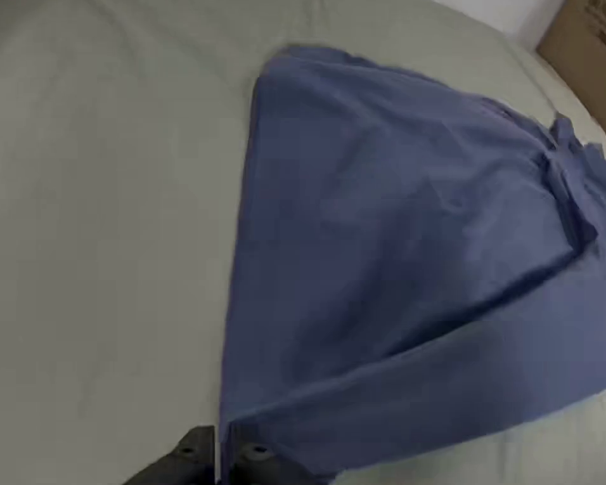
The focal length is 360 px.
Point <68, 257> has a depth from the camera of 7 in.
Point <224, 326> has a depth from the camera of 7 in.
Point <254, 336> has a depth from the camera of 7 in.
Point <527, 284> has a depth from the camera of 11 in.
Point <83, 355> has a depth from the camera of 6 in.
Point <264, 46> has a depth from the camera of 14 in.
